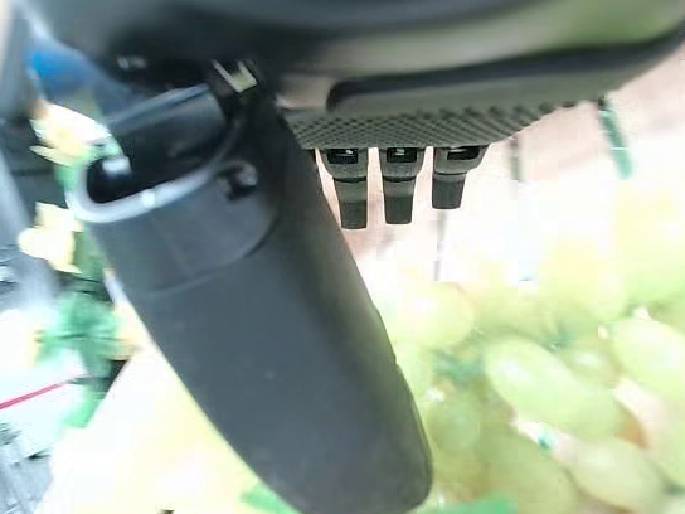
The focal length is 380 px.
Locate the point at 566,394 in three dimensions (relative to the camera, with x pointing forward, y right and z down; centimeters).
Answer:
(9.8, 5.9, 3.6)

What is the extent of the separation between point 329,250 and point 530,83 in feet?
0.121

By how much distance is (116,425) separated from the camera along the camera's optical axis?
4.23 inches

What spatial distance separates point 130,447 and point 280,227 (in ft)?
0.296

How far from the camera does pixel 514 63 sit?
0.151 feet

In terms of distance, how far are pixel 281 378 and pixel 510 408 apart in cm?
7.5

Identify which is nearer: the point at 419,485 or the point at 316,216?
the point at 316,216

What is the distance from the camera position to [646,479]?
91mm

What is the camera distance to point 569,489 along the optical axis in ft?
0.318

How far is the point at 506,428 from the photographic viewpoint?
10.6 centimetres

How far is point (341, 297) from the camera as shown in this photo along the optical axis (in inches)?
2.50

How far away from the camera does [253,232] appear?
0.170 feet

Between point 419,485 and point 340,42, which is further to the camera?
point 419,485

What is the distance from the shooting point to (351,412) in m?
0.069

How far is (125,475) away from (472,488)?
0.311 feet

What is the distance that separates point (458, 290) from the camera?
0.419 feet

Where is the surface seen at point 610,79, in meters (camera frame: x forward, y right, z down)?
(0.047, 0.034, -0.023)

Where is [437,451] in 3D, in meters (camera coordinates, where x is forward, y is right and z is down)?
(0.107, 0.027, 0.055)

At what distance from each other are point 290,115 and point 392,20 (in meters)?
0.026

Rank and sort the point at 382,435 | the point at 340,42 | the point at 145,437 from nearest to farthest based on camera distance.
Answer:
1. the point at 340,42
2. the point at 382,435
3. the point at 145,437

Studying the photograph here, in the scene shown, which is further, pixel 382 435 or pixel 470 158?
pixel 470 158

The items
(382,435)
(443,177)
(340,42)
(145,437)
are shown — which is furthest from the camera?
(443,177)

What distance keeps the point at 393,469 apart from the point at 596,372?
6.6cm
